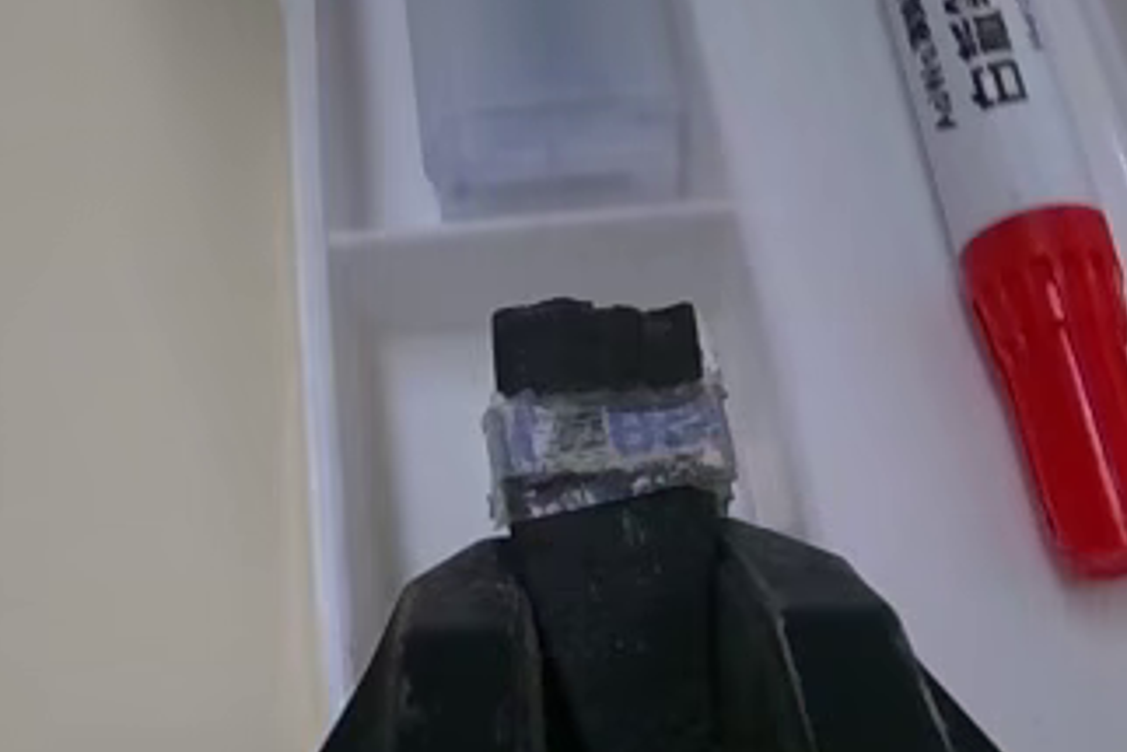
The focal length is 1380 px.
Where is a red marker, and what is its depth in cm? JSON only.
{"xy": [1030, 232], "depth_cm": 14.1}
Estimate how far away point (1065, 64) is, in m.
0.164
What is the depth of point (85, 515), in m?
0.146
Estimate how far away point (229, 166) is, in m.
0.164
